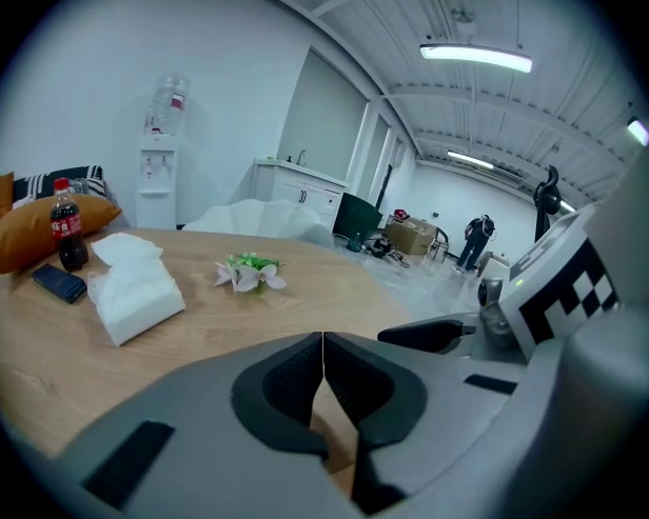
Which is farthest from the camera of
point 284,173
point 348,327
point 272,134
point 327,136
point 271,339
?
point 327,136

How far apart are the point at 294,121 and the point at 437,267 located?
3073 millimetres

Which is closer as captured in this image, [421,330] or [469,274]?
[421,330]

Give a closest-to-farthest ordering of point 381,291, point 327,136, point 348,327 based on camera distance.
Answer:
point 348,327, point 381,291, point 327,136

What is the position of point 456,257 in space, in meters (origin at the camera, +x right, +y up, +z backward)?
(3.785, 0.048, -3.813)

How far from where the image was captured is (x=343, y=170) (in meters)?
2.45

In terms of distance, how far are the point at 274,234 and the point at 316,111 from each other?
6.009ft

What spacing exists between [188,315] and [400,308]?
0.36 m

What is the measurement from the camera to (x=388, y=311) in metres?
0.28

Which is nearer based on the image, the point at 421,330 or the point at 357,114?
the point at 421,330

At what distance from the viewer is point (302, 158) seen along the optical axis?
1.65m

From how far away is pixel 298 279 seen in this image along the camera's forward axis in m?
0.30

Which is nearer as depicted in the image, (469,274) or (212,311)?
(212,311)

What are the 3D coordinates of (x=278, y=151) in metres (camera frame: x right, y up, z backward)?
(-0.517, 1.234, -1.555)

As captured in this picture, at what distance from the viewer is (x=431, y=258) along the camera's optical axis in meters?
2.96

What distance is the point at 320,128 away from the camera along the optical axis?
1.77 m

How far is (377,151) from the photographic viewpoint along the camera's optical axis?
2.85 meters

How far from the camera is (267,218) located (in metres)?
1.04

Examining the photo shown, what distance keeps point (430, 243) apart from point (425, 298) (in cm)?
205.0

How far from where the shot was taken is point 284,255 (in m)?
0.38

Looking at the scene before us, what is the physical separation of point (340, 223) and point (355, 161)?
1243 millimetres

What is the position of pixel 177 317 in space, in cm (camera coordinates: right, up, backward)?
(-17.9, -7.2, -14.6)

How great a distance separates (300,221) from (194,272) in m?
0.82
